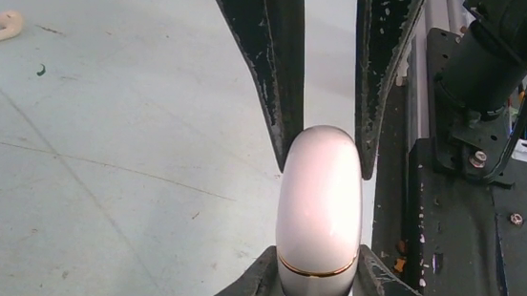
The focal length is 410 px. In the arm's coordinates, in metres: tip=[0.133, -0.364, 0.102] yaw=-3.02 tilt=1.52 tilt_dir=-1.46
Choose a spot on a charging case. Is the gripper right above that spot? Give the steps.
Charging case: pixel (319, 217)
Spot straight below the gripper: (315, 252)
Gap right in the image ≈ -0.009 m
Gap up in the image ≈ -0.016 m, after correcting for the viewing angle (in raw pixels, the point is above the landing spot)
Image right, in the arm's axes = (cos(yaw), sin(yaw)) = (cos(-3.02), sin(-3.02)) = (-0.993, -0.121)
Image up, in the arm's axes = (-sin(yaw), cos(yaw)) = (0.121, -0.993)
Move = gap right × image right + gap up × image up = -0.009 × (-0.993, -0.121) + (-0.016) × (0.121, -0.993) = (0.007, 0.017) m
Target = tip + move = (0.133, -0.364) + (0.007, 0.017) = (0.140, -0.347) m
Distance to move = √(0.007² + 0.017²) = 0.018 m
Lined up (within 0.02 m)? 0.018 < 0.02, so yes
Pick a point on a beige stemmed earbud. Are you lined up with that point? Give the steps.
Beige stemmed earbud: pixel (5, 26)
Spot straight below the gripper: (315, 252)
Gap right in the image ≈ -0.216 m
Gap up in the image ≈ 0.209 m
Image right, in the arm's axes = (cos(yaw), sin(yaw)) = (cos(-3.02), sin(-3.02)) = (-0.993, -0.121)
Image up, in the arm's axes = (-sin(yaw), cos(yaw)) = (0.121, -0.993)
Move = gap right × image right + gap up × image up = -0.216 × (-0.993, -0.121) + 0.209 × (0.121, -0.993) = (0.240, -0.181) m
Target = tip + move = (0.133, -0.364) + (0.240, -0.181) = (0.373, -0.545) m
Distance to move = √(0.240² + (-0.181)²) = 0.301 m
Lined up (within 0.02 m)? 0.301 ≥ 0.02, so no
